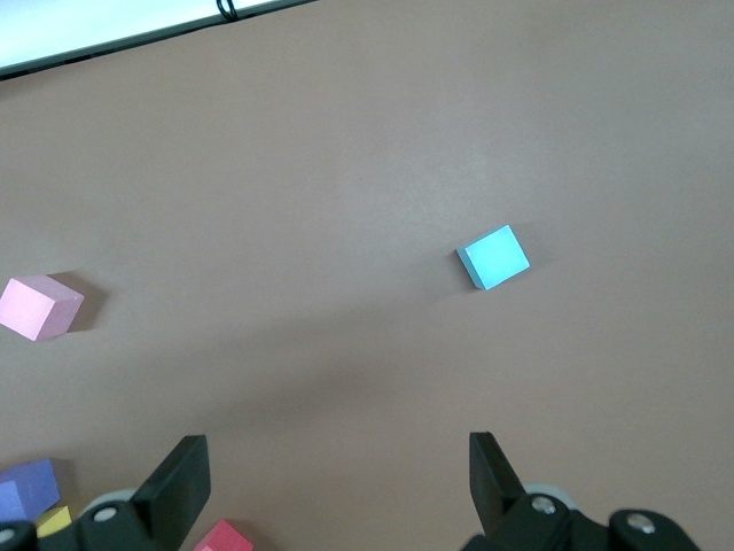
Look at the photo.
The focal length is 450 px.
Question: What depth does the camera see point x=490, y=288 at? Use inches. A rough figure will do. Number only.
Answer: 24

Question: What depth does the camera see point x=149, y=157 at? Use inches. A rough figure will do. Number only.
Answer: 24

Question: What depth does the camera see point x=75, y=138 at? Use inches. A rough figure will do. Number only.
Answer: 24

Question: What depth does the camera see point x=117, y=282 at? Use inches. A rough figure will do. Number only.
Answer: 24

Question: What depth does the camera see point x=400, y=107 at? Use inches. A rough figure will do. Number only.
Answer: 23

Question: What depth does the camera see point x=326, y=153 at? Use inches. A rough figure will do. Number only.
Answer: 23

